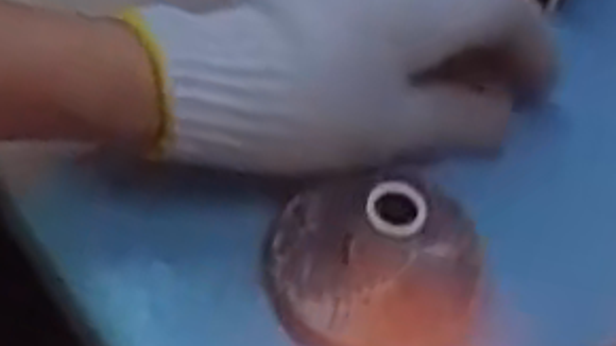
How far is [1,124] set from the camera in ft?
1.417

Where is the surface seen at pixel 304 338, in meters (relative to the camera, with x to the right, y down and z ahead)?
(-0.001, 0.061, 0.461)

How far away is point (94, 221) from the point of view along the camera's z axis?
1.573 feet

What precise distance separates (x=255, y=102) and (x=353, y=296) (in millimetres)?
79

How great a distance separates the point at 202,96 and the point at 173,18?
0.038m

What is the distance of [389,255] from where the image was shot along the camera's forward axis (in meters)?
0.467

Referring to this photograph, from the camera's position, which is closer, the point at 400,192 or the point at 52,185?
the point at 400,192

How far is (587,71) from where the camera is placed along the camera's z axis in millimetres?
533

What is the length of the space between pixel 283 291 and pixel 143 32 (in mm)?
107

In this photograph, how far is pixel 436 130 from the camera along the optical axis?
1.628 feet

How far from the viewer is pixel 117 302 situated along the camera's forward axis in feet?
1.525

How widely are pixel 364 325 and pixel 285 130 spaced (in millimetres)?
77

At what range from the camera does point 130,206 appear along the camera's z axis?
0.485 metres

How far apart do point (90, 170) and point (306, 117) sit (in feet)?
0.310

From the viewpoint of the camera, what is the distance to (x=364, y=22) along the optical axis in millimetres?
456

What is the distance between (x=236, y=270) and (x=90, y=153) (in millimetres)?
78

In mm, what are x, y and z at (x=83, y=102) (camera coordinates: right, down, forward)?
(-78, -25, 433)

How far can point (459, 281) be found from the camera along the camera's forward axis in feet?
1.554

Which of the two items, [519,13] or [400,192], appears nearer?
[400,192]

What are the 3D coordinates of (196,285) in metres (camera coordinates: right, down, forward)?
(-0.042, 0.042, 0.469)
